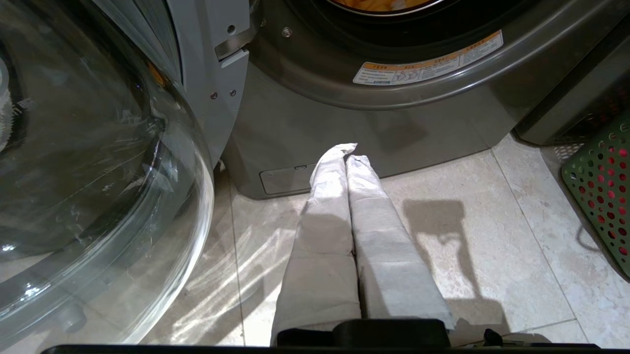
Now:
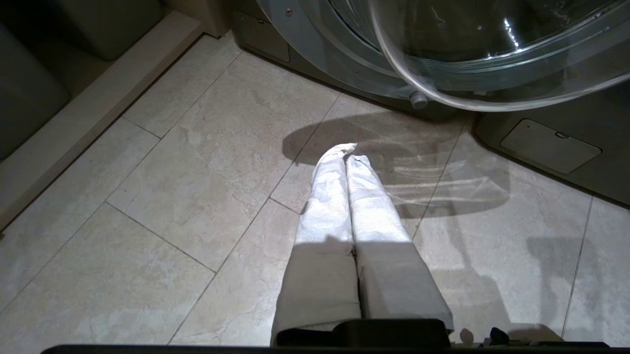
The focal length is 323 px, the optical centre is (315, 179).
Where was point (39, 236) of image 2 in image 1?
out of view
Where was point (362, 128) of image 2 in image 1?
hidden
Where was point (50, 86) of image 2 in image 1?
out of view
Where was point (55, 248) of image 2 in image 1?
out of view
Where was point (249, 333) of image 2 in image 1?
out of view
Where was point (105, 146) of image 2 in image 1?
out of view
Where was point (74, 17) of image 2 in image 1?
out of view
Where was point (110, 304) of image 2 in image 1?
out of view
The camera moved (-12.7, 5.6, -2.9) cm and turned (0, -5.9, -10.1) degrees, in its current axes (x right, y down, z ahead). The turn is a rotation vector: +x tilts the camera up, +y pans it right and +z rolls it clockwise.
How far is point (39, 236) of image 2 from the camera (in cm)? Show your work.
Same point in image 1: out of view, so can't triangulate
Depth: about 72.5 cm
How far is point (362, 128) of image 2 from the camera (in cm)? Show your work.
Same point in image 1: hidden, so can't triangulate
Depth: about 83.7 cm
